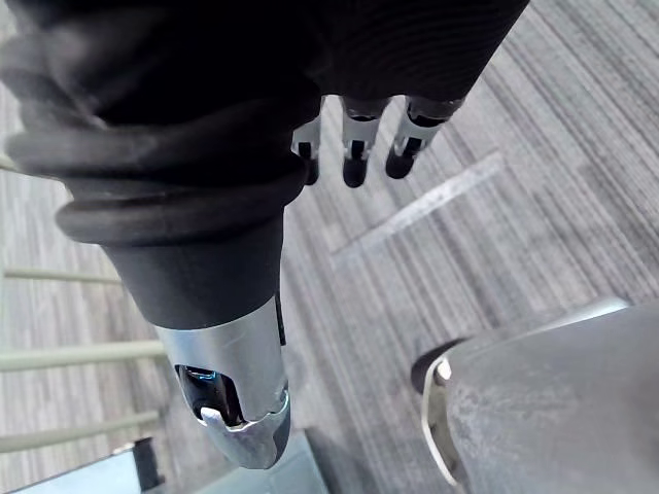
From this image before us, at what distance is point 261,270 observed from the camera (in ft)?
0.208

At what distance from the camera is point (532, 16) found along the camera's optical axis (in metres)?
0.486

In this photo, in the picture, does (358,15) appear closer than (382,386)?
Yes

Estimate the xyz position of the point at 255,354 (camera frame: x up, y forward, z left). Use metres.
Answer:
(-0.023, 0.073, 0.016)

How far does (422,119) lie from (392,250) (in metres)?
0.430

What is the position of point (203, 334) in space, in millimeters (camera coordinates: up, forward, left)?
(-16, 65, 25)

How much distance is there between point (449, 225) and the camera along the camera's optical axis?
500 mm

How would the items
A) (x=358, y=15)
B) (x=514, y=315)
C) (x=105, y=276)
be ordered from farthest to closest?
(x=105, y=276), (x=514, y=315), (x=358, y=15)

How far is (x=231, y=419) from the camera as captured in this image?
0.082 meters

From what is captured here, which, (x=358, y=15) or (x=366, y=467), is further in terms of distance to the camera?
(x=366, y=467)

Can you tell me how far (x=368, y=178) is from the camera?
57.7 cm

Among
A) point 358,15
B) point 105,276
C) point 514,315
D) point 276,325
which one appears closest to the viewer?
point 358,15

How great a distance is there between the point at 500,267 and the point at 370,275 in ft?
0.669

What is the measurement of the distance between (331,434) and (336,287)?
0.267 metres

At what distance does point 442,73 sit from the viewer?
7.9cm

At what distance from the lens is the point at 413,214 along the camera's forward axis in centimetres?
52.9

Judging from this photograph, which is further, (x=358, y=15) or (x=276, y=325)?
(x=276, y=325)

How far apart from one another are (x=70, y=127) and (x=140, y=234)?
0.055 feet

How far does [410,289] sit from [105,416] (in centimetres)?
102.7

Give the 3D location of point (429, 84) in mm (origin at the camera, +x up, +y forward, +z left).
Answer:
(47, 83, -29)

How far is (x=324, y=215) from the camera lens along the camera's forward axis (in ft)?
2.031

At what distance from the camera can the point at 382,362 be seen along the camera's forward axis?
527mm

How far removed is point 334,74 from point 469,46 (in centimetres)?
3.3
